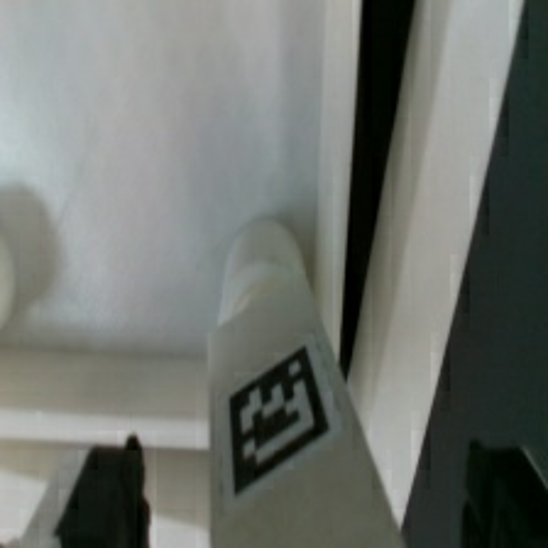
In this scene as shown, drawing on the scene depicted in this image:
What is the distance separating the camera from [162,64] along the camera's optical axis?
13.6cm

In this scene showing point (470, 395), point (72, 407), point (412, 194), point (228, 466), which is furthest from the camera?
point (470, 395)

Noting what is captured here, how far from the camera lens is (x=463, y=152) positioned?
4.62 inches

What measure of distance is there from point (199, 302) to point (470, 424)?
123 millimetres

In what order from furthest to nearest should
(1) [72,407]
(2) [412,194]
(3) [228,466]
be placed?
(1) [72,407]
(2) [412,194]
(3) [228,466]

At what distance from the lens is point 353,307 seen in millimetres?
159

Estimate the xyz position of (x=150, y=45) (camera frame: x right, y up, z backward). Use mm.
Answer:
(-44, 44, -135)

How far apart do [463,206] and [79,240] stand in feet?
0.449

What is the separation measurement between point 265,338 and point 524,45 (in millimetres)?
117

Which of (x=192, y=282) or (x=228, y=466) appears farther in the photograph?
(x=192, y=282)

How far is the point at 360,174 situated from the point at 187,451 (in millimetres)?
88

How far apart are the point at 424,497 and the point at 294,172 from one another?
0.108 m

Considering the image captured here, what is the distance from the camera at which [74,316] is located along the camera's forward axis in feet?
0.509

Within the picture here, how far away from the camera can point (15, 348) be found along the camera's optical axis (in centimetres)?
15.6

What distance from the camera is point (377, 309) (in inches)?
5.37

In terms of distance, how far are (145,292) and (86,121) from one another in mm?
41

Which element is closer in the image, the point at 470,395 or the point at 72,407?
the point at 72,407

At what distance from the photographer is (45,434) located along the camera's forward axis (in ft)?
0.460

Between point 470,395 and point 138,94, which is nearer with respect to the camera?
point 138,94

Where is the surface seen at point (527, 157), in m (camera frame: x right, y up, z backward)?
(0.096, 0.024, -0.149)

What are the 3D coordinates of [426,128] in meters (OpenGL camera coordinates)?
(0.045, 0.024, -0.117)

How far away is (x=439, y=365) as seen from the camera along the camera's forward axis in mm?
132

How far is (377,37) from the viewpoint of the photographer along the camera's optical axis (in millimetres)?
137
